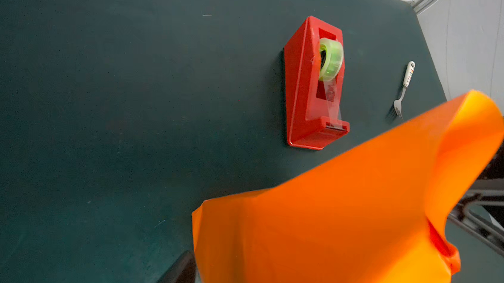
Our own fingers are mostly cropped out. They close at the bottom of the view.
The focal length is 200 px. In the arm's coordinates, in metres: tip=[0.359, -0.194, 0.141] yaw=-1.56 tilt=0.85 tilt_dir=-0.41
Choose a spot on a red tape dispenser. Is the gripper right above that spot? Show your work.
Red tape dispenser: pixel (313, 48)
Going straight down, the gripper lands at: (207, 238)
Error right in the image ≈ 0.099 m
Error up in the image ≈ 0.204 m
Image right, in the arm's axes = (cos(yaw), sin(yaw)) = (cos(-1.56), sin(-1.56)) = (0.011, -1.000)
Image up, in the arm's axes = (-sin(yaw), cos(yaw)) = (1.000, 0.011)
Move = error right × image right + error up × image up = 0.099 × (0.011, -1.000) + 0.204 × (1.000, 0.011) = (0.205, -0.097) m
Target = tip + move = (0.359, -0.194) + (0.205, -0.097) = (0.564, -0.291) m
Length of the move = √(0.205² + (-0.097)²) = 0.227 m
Lined up (within 0.02 m)? 0.227 ≥ 0.02, so no
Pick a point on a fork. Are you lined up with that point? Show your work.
Fork: pixel (397, 104)
Going straight down, the gripper lands at: (207, 238)
Error right in the image ≈ 0.364 m
Error up in the image ≈ 0.223 m
Image right, in the arm's axes = (cos(yaw), sin(yaw)) = (cos(-1.56), sin(-1.56)) = (0.011, -1.000)
Image up, in the arm's axes = (-sin(yaw), cos(yaw)) = (1.000, 0.011)
Move = error right × image right + error up × image up = 0.364 × (0.011, -1.000) + 0.223 × (1.000, 0.011) = (0.227, -0.362) m
Target = tip + move = (0.359, -0.194) + (0.227, -0.362) = (0.586, -0.556) m
Length of the move = √(0.227² + (-0.362)²) = 0.427 m
Lined up (within 0.02 m)? 0.427 ≥ 0.02, so no
